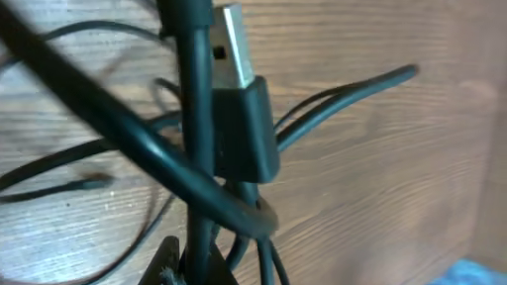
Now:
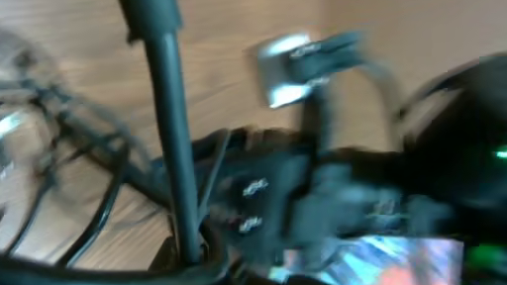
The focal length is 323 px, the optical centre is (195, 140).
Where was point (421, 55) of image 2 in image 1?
out of view
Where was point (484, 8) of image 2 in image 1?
out of view
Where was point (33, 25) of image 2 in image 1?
[251, 46]
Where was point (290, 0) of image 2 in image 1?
[478, 48]
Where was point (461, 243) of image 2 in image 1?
out of view
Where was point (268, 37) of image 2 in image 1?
[444, 86]
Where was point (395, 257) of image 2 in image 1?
out of view
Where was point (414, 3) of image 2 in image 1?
out of view
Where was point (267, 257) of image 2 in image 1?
out of view
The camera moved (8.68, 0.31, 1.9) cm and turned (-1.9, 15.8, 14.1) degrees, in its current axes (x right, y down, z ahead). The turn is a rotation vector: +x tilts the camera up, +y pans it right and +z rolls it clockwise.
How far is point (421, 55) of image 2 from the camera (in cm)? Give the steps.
Same point in image 1: out of view, so can't triangulate
Estimated depth ≈ 73.0 cm
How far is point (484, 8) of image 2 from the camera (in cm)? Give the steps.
Same point in image 1: out of view, so can't triangulate
Estimated depth ≈ 64.3 cm
